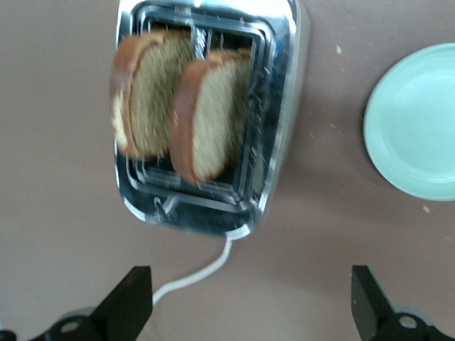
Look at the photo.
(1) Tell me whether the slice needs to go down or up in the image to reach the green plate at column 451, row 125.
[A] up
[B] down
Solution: B
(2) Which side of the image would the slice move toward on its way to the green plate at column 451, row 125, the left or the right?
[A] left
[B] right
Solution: B
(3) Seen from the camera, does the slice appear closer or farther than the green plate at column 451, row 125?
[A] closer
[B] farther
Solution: A
